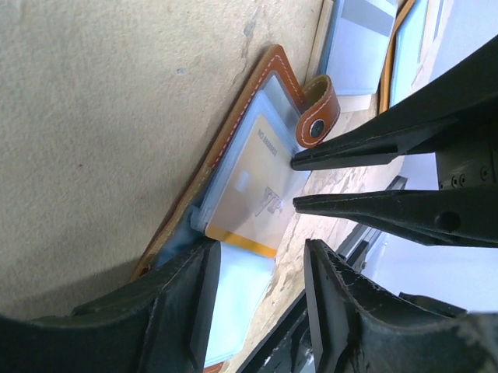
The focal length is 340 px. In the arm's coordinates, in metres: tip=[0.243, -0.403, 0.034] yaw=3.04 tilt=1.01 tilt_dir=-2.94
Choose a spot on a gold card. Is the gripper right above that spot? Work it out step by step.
Gold card: at (254, 211)
Spot straight below the gripper: (237, 233)
Gap right in the picture: about 0.014 m
Gap up in the picture: about 0.003 m
Picture right, in the arm's axes = (cos(yaw), sin(yaw)) = (cos(3.04), sin(3.04)) = (-0.995, 0.101)
Picture up, in the arm's axes = (-sin(yaw), cos(yaw)) = (-0.101, -0.995)
Move = gap right * picture right + gap up * picture up = 0.014 * (-0.995, 0.101) + 0.003 * (-0.101, -0.995) = (-0.014, -0.002) m
New position = tip + move = (0.243, -0.403) + (-0.014, -0.002) = (0.229, -0.405) m
Distance to move = sqrt((-0.014)^2 + (-0.002)^2) = 0.014 m
Lined up (within 0.02 m)? 0.014 < 0.02, so yes
